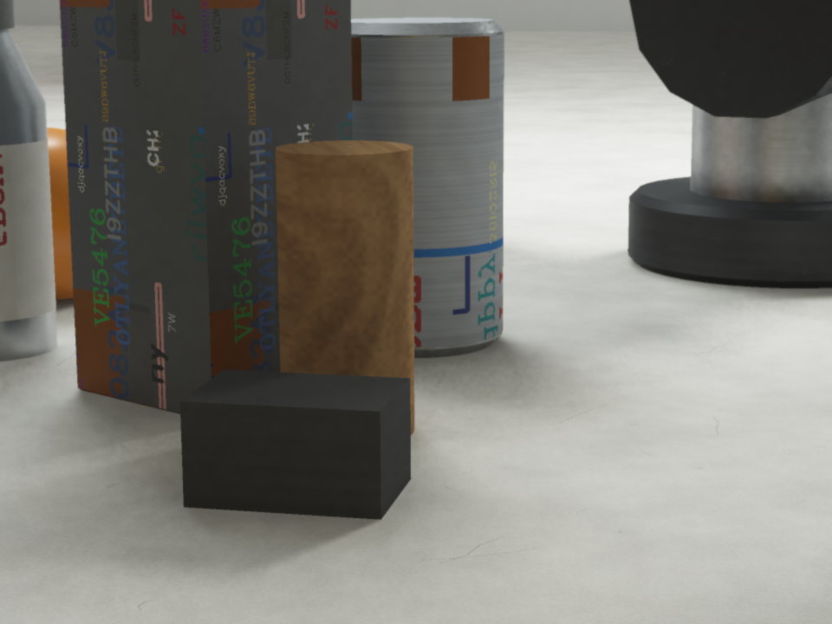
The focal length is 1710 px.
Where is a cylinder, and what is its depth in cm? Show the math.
Pixel: (346, 258)
Edge pixels: (278, 288), (413, 287)
Apparent size = √((413 − 278)² + (288 − 287)²) = 135 px
Physical size ≈ 4.1 cm
Distance from the camera = focal length × physical size ÷ apparent size = 1710 × 4.1 ÷ 135 = 51.9 cm
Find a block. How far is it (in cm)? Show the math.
Pixel: (296, 444)
Edge pixels: (181, 439), (410, 449)
Apparent size = √((410 − 181)² + (449 − 439)²) = 229 px
Physical size ≈ 6.4 cm
Distance from the camera = focal length × physical size ÷ apparent size = 1710 × 6.4 ÷ 229 = 47.8 cm
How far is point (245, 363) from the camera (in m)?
0.552
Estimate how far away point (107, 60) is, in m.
0.550
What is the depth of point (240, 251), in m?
0.544
